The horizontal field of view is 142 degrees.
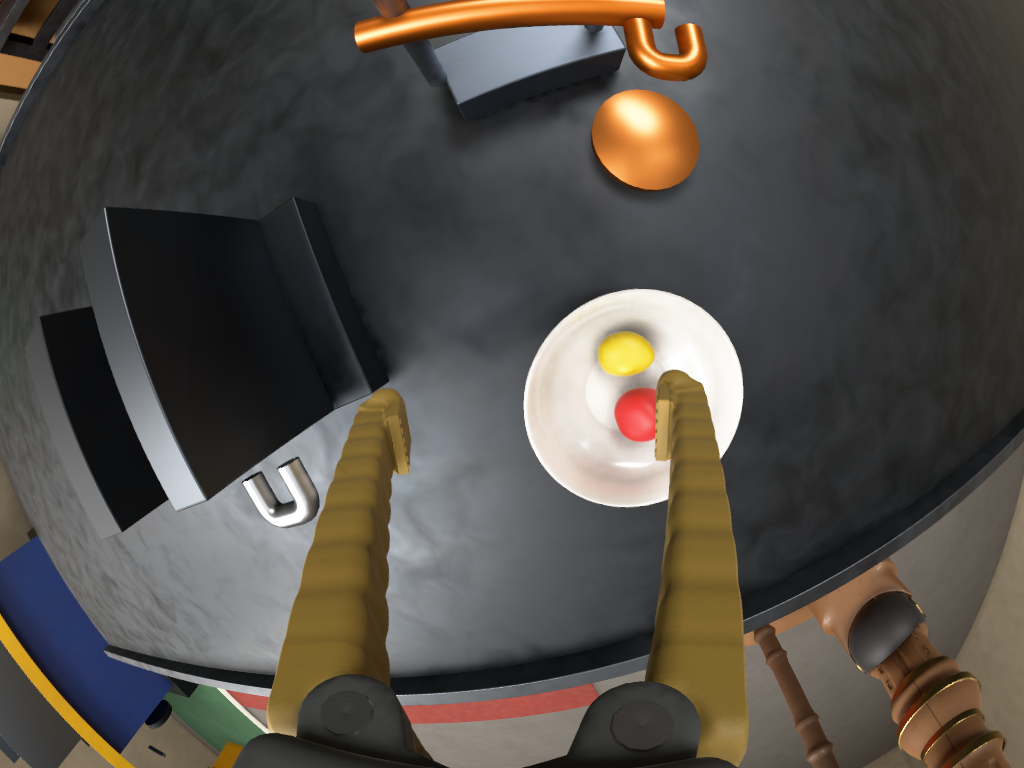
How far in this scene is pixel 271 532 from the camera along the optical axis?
1.376 ft

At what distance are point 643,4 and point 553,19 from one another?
50 mm

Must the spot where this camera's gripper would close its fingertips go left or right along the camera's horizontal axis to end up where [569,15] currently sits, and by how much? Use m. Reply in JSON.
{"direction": "right", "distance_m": 0.020}

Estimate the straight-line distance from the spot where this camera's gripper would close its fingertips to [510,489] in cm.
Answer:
16.3

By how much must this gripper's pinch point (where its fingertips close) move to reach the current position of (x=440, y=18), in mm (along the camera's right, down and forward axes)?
(-49, -211, -77)

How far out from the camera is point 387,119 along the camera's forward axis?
296 mm

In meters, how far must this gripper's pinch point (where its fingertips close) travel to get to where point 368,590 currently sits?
0.155

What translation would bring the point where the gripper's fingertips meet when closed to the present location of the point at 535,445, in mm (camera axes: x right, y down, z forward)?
(7, 30, 71)

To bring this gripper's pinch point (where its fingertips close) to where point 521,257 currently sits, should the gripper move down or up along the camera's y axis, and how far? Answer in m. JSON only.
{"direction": "up", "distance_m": 0.118}

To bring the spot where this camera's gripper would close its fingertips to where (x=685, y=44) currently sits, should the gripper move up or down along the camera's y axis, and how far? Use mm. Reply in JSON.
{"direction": "up", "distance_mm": 197}

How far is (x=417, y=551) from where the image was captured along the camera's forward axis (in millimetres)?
403

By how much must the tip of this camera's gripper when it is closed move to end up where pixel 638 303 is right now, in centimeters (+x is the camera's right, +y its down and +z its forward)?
(8.3, -7.6, 5.8)

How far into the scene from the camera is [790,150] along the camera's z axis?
272 millimetres

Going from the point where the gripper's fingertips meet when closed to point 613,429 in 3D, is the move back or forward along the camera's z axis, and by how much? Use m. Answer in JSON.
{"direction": "forward", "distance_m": 0.111}

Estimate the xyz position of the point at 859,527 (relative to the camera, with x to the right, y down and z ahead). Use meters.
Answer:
(0.430, 0.178, 0.360)

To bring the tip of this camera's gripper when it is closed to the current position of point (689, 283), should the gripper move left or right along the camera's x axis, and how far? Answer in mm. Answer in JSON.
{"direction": "right", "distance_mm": 137}

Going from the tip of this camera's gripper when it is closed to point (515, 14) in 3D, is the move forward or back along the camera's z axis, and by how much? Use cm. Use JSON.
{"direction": "back", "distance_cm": 7.8}

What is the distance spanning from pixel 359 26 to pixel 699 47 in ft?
0.608

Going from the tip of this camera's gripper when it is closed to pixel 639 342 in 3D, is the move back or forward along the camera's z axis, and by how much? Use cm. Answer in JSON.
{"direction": "forward", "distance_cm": 6.4}
